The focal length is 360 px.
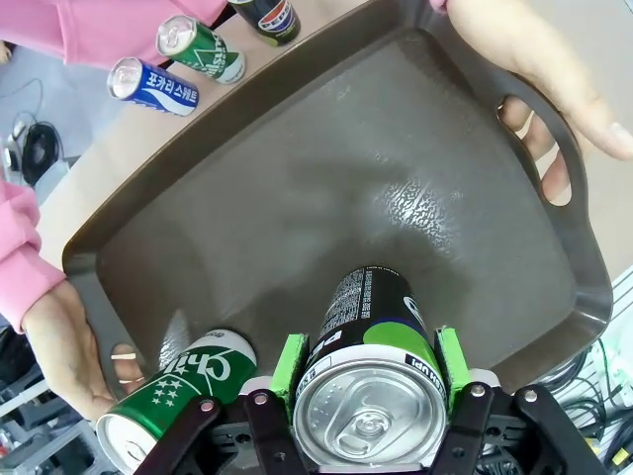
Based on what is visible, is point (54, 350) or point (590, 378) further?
point (590, 378)

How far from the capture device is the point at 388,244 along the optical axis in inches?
12.08

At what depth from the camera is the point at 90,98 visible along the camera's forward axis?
4.657ft

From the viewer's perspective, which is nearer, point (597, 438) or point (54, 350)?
point (54, 350)

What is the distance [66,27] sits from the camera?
34.6cm

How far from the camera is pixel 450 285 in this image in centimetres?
30.3

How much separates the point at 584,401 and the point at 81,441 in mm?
2489

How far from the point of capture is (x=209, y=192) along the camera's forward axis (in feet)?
1.050

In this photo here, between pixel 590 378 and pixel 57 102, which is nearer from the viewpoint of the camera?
pixel 590 378

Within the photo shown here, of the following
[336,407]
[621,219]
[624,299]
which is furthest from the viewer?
[624,299]

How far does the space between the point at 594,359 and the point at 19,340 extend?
2629mm

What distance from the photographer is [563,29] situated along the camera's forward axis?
13.25 inches

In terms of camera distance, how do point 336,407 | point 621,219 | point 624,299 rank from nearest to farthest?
point 336,407, point 621,219, point 624,299

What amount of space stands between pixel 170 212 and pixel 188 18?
0.207 metres

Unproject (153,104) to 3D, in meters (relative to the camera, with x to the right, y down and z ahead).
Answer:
(-0.199, -0.177, 0.368)

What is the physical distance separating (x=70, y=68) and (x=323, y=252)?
202.4cm

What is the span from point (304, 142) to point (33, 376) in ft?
8.020

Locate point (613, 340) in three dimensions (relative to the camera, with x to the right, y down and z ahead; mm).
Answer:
(569, 170, 514)

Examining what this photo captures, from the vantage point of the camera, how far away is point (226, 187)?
31.7cm

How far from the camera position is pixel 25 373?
5.191ft

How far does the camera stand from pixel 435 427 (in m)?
0.106

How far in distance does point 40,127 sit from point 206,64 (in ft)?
6.352

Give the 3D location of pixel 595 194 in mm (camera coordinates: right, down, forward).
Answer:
(364, -78, 371)
